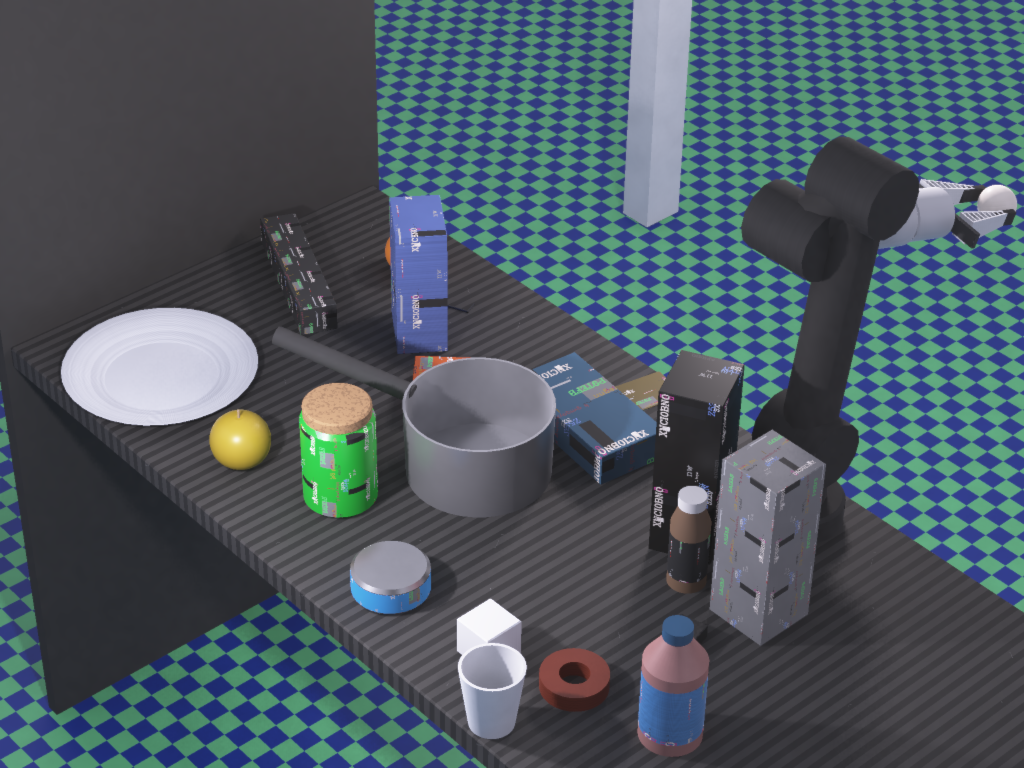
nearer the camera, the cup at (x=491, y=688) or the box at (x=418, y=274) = The cup
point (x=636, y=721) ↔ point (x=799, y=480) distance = 0.29 metres
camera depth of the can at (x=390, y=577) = 2.47 metres
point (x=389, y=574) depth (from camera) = 2.47 metres
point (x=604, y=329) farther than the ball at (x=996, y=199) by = 1.37 metres
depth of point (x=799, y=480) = 2.34 metres
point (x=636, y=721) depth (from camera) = 2.36 metres
